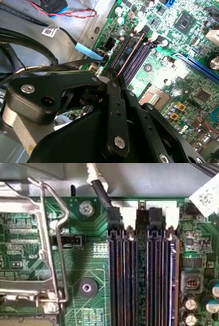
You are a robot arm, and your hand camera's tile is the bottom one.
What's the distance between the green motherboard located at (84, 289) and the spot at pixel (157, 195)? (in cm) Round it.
Somewhere around 7 cm.

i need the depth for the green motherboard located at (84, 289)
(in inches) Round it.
Around 7 in.

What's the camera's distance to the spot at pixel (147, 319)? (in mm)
It's 174 mm away.

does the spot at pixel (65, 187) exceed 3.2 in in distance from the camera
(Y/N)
Y

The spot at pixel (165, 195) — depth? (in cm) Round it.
18 cm from the camera.

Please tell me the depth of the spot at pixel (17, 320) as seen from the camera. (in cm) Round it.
19 cm or so.

